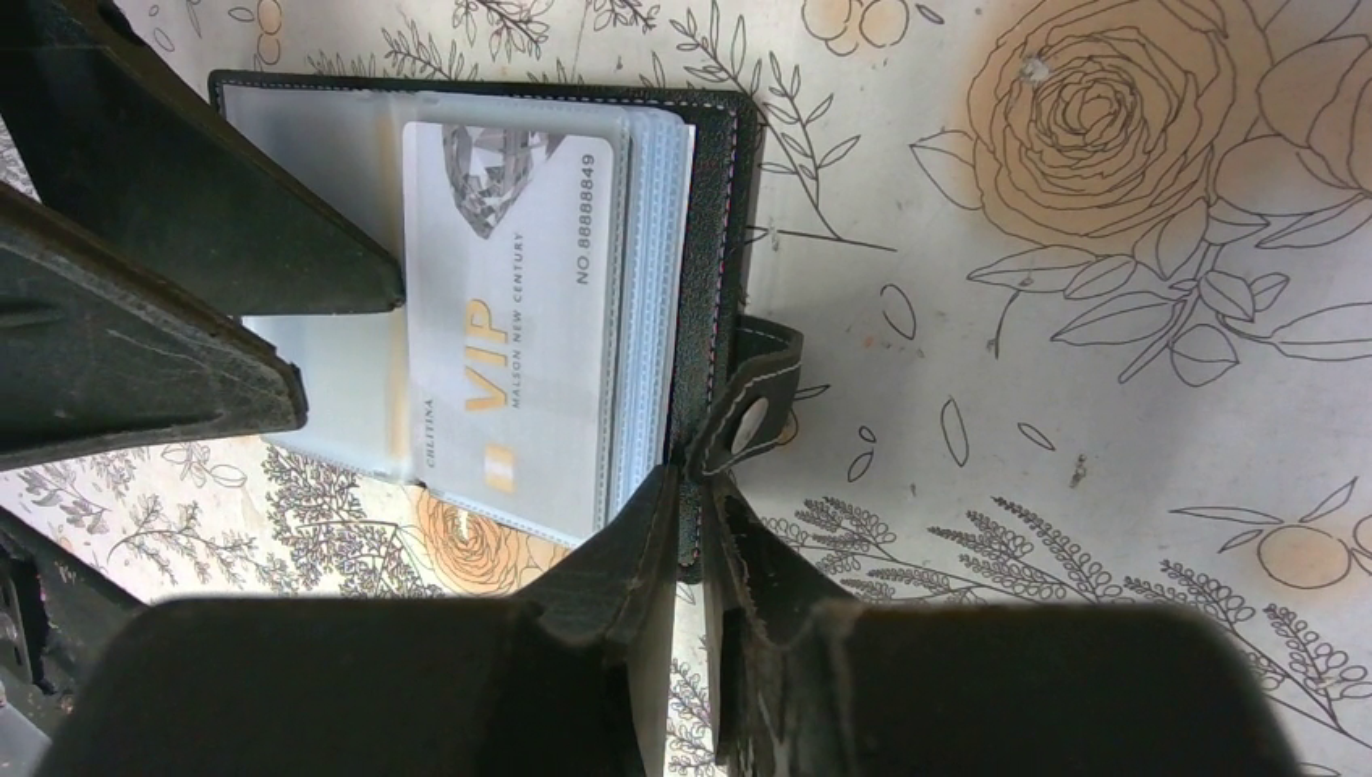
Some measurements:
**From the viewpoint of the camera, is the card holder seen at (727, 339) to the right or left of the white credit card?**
right

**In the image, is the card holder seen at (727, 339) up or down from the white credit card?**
down

